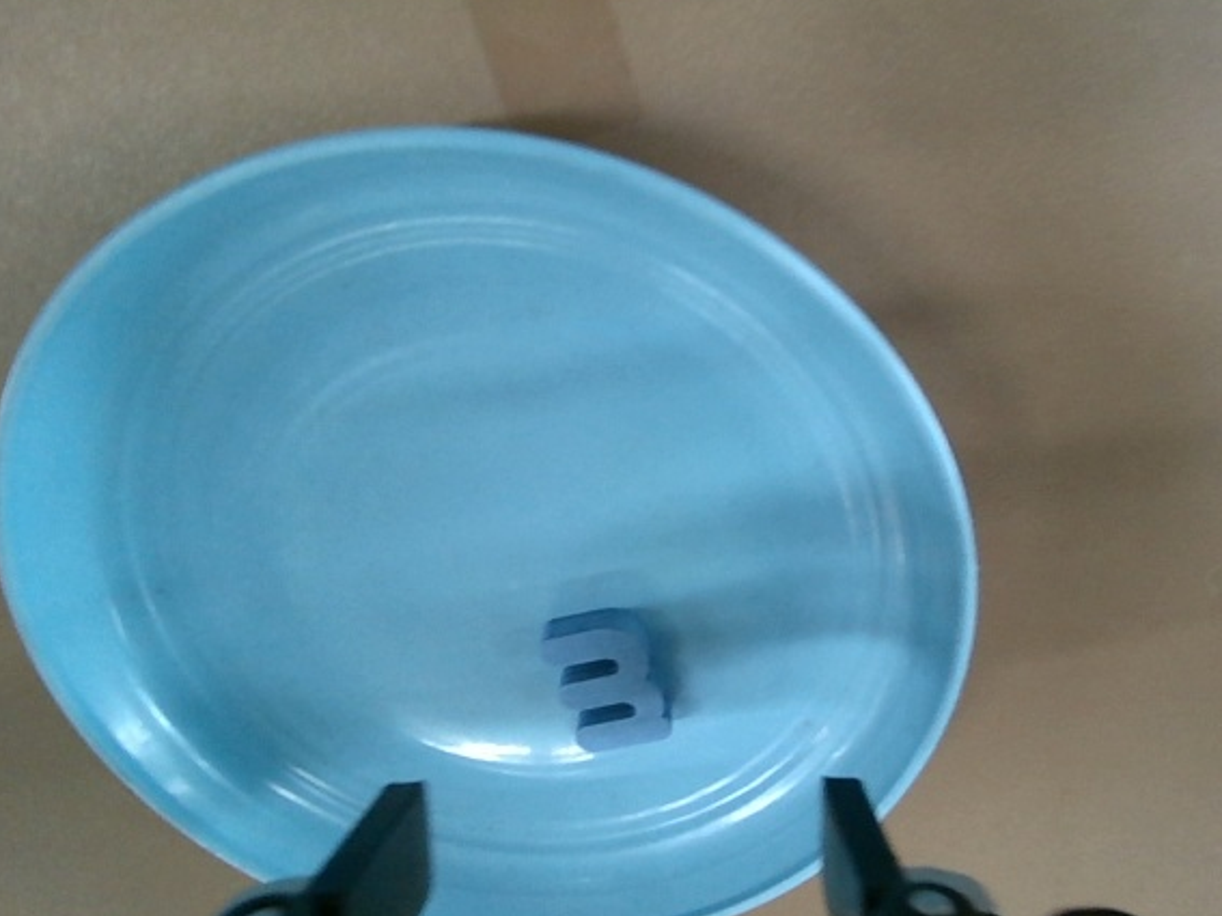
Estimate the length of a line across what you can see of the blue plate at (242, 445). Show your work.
True size: about 19.0 cm
Opposite edges: (15, 366), (954, 704)
Size in the image = sqrt((954 - 15)^2 + (704 - 366)^2) = 998 px
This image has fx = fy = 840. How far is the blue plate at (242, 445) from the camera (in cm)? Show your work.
Distance from the camera = focal length * true size / size in the image = 840 * 19.0 / 998 = 16.0 cm
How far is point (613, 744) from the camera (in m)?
0.203
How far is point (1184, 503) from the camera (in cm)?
18.2
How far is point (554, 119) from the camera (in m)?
0.150
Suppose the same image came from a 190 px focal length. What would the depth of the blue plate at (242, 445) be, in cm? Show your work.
Distance from the camera = focal length * true size / size in the image = 190 * 19.0 / 998 = 3.6 cm
